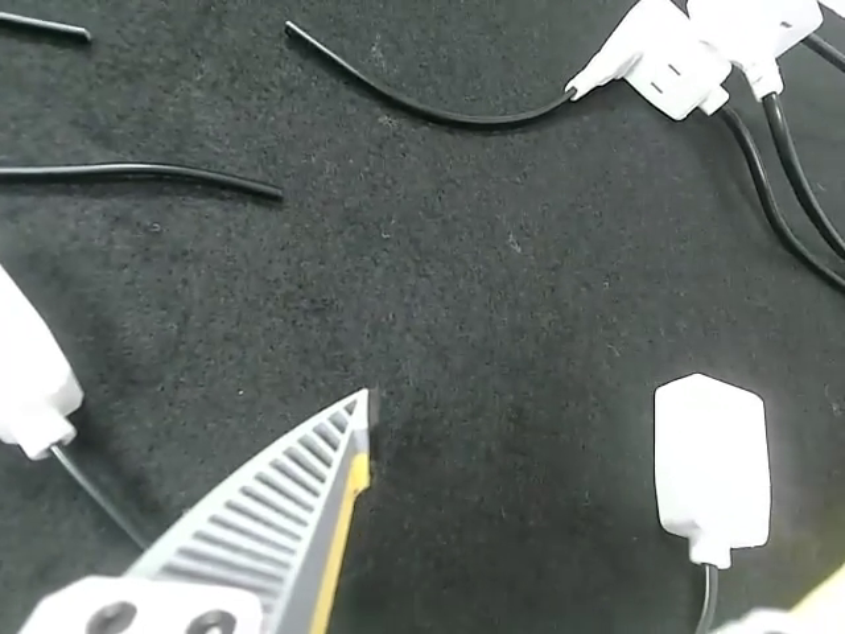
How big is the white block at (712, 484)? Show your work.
Physical size ≈ 5.8 cm
Endpoints: (704, 376), (719, 568)
Apparent size = √((719 - 704)² + (568 - 376)²) = 193 px
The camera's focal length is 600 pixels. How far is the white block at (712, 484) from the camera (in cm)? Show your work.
Distance = focal length · physical size / apparent size = 600 · 5.8 / 193 = 18.0 cm
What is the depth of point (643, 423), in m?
0.205
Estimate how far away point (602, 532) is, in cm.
18.4
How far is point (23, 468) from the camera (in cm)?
13.7
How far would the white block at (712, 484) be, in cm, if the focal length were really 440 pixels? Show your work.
Distance = focal length · physical size / apparent size = 440 · 5.8 / 193 = 13.2 cm
